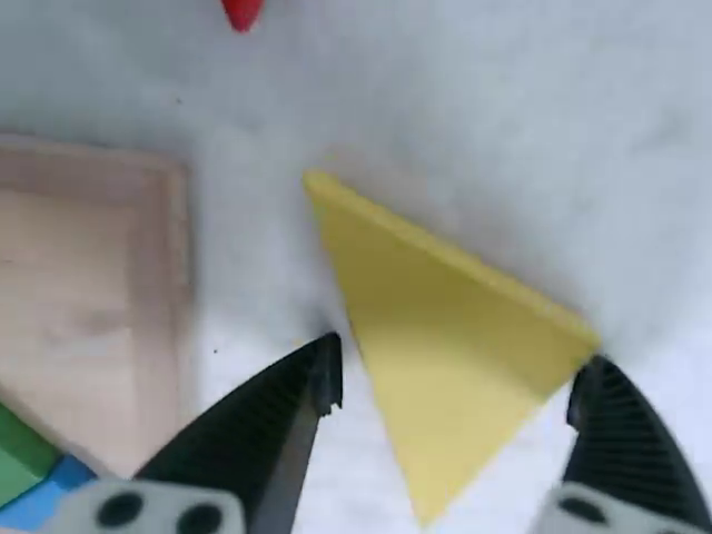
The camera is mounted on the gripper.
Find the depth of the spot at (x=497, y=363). ~11.2 cm
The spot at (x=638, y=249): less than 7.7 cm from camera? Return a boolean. false
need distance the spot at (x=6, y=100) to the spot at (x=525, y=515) ~15.4 cm
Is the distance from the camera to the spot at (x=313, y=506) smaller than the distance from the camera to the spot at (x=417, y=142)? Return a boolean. false
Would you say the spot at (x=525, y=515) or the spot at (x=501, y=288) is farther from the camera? the spot at (x=525, y=515)
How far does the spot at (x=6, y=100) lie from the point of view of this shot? ~9.3 cm
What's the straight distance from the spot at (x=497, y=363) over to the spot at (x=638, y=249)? ~3.7 cm
